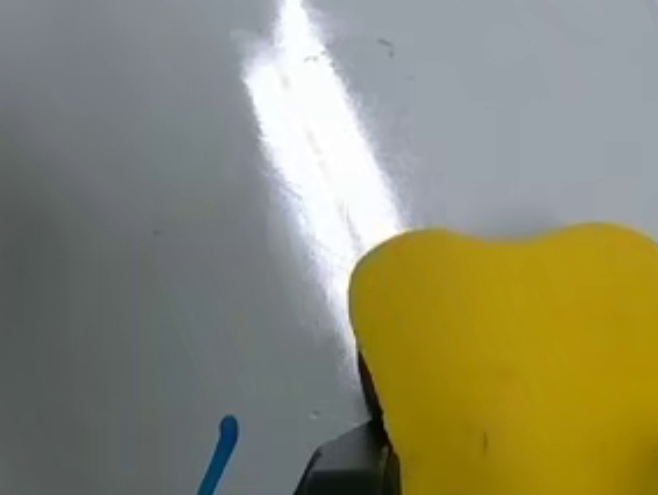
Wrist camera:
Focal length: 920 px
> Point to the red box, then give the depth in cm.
No red box in view
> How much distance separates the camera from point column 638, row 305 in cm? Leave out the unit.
9.1
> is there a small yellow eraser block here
Yes
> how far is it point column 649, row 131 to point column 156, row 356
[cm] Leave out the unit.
7.4
